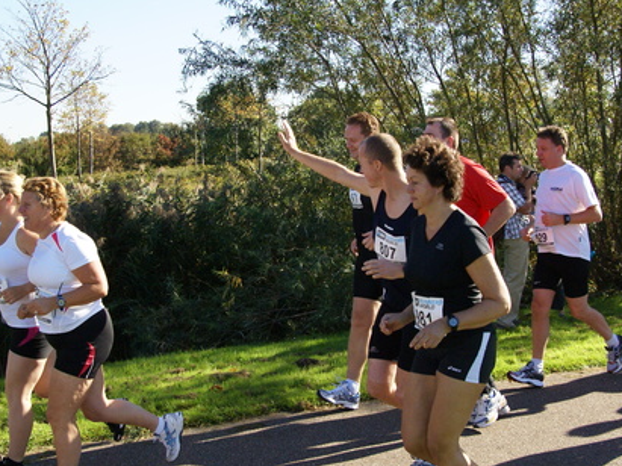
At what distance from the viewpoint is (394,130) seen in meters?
12.1

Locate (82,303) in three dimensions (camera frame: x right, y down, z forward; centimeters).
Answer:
(-129, 40, 428)

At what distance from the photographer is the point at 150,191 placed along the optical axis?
12.2 metres

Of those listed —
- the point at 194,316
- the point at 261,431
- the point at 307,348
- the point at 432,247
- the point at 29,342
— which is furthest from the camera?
the point at 194,316

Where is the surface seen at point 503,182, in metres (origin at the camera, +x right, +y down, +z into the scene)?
(2.10, -0.56, 8.46)

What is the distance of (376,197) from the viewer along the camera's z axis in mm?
5115

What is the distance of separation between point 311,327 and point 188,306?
1.76 m

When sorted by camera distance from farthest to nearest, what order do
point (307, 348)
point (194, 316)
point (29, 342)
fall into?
1. point (194, 316)
2. point (307, 348)
3. point (29, 342)

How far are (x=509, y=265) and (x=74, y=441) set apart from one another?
6.57 m

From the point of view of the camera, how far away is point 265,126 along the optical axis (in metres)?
12.5

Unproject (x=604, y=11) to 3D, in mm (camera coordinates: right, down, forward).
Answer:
(4256, -3216, 11247)

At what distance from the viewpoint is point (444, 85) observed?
1176cm

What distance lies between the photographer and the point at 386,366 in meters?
4.98

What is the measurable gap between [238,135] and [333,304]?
364 centimetres

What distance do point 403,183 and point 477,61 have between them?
7447mm

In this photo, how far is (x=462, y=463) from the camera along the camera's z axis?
381 cm

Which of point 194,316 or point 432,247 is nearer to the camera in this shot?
point 432,247

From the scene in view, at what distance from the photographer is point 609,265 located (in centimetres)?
1219

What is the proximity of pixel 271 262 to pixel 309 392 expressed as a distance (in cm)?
473

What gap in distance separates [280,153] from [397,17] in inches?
107

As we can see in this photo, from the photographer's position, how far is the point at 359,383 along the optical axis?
6.34 metres

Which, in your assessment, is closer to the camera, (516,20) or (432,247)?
(432,247)

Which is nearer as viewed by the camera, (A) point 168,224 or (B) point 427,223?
(B) point 427,223
